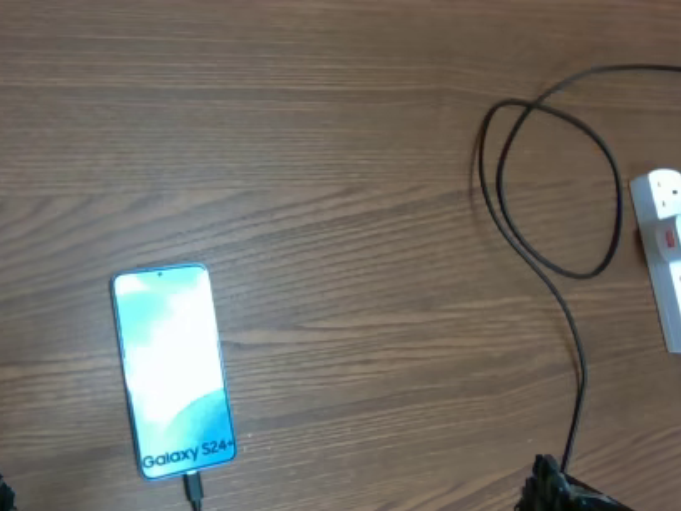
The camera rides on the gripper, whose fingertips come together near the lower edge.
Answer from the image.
For alignment with the phone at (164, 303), the direction of travel is left.
Depth-wise, along the approach, the phone lies in front of the fingers by 30.9 centimetres.
